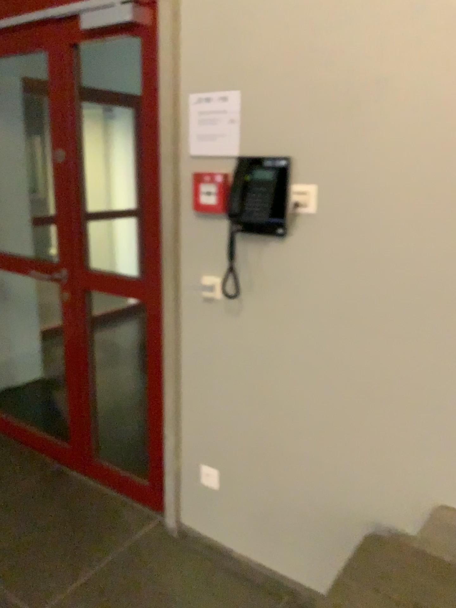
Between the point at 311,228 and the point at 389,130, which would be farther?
the point at 311,228

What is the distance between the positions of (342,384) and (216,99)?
1039mm

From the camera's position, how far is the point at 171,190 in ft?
6.27

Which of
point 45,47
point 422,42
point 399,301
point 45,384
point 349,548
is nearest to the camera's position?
point 422,42

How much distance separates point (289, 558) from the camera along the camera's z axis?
196 cm

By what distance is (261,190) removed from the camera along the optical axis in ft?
5.27

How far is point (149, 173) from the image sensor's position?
193 cm

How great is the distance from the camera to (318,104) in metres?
1.54

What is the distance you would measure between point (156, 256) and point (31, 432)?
63.1 inches

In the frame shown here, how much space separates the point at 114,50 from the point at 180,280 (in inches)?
128

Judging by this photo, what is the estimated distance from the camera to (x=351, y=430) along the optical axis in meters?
1.70

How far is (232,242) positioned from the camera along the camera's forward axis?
1817mm

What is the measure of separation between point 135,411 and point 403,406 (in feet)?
7.31

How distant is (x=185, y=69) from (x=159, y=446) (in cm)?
150

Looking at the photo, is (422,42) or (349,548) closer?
(422,42)

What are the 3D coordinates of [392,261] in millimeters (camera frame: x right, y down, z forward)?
(483, -106, 1512)

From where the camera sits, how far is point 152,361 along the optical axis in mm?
2139

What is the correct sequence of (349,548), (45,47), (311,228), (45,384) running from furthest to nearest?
1. (45,384)
2. (45,47)
3. (349,548)
4. (311,228)

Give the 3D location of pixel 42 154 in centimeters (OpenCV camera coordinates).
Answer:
(-124, -96, 346)

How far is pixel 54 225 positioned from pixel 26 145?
1.34 m

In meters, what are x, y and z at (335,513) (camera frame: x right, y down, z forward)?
(0.38, 0.75, 1.80)

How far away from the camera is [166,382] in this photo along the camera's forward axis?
2.11 m
